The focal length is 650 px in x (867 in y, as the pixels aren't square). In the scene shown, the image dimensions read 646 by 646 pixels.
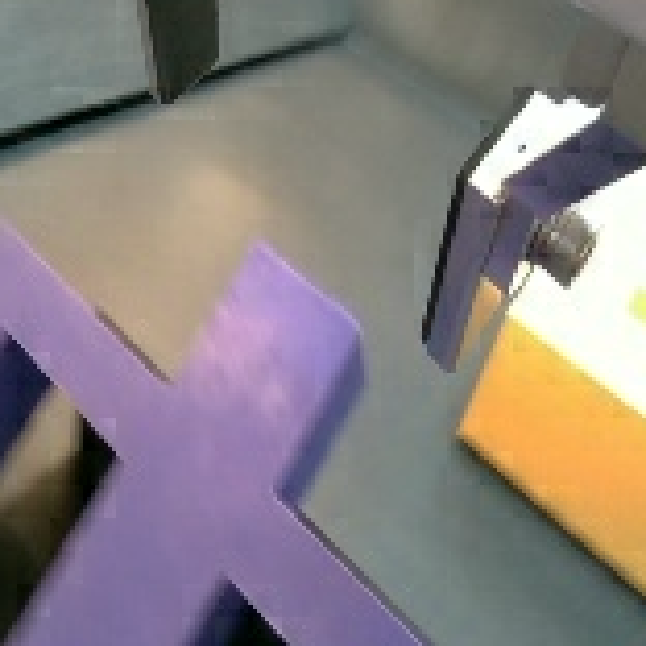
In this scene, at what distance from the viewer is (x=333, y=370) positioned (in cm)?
14.0

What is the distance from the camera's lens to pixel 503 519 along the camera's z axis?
26.2cm

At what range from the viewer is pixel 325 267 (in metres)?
0.34

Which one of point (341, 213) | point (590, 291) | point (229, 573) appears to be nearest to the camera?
point (229, 573)

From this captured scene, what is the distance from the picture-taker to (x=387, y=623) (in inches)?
4.92

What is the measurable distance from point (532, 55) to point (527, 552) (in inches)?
13.40

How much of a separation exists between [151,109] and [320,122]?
0.12 metres

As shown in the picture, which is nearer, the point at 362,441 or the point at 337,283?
the point at 362,441

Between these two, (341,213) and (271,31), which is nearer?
(341,213)

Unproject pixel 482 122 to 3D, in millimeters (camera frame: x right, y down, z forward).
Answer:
(128, -122, 531)

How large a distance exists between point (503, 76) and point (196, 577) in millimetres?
456

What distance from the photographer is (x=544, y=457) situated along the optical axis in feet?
0.86

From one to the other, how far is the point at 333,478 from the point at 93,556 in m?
0.12

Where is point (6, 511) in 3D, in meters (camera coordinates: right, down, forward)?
(-0.096, 0.043, 0.187)

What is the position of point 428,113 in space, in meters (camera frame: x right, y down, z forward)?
(0.083, -0.124, 0.519)

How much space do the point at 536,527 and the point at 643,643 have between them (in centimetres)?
4.6

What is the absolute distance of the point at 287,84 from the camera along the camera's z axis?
47.4 centimetres

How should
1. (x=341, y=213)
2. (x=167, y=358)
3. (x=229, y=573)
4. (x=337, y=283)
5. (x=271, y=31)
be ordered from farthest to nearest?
(x=271, y=31), (x=341, y=213), (x=337, y=283), (x=167, y=358), (x=229, y=573)

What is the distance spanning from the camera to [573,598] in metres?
0.25

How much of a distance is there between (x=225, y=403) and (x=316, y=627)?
1.57 inches

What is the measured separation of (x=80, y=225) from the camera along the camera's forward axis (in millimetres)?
296

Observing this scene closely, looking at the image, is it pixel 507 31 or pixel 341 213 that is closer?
pixel 341 213

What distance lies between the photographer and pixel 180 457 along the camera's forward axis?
0.14 meters
